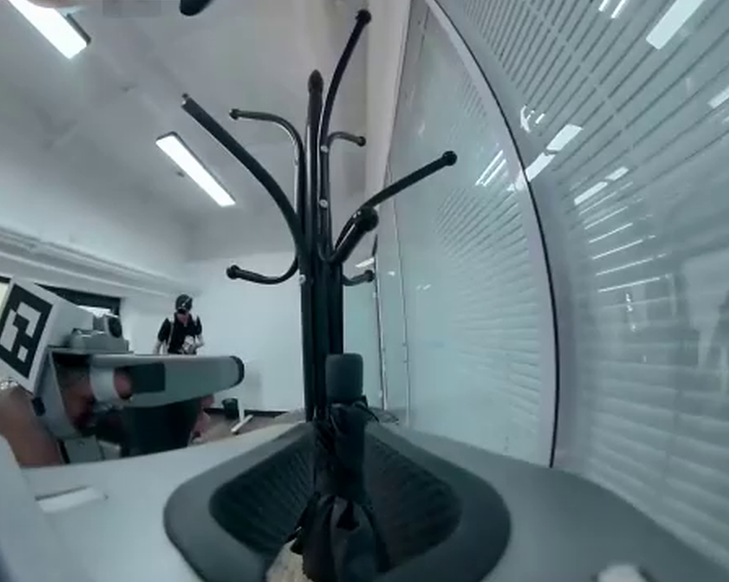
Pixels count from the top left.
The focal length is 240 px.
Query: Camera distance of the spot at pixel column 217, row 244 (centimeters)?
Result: 381.0cm from the camera.
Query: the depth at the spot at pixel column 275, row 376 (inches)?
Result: Maybe 146.2in.
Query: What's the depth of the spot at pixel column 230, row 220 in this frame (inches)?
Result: It's 152.8in away.
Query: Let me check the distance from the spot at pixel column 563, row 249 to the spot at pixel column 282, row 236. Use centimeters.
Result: About 413.1cm apart.
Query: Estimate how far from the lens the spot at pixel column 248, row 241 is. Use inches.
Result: Estimated at 152.8in.
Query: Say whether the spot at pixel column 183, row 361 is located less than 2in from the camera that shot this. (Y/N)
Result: N
